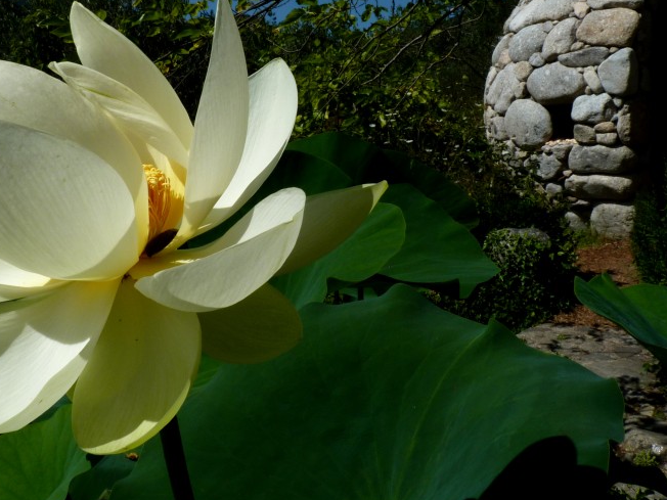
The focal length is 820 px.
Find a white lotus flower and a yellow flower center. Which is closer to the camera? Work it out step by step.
White lotus flower: pixel (76, 236), depth ≈ 27.1 cm
Yellow flower center: pixel (159, 210), depth ≈ 31.8 cm
Compare the depths: 27.1 < 31.8
Closer: white lotus flower
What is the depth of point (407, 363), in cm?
39.1
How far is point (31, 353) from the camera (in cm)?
27.8
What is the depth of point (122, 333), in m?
0.284
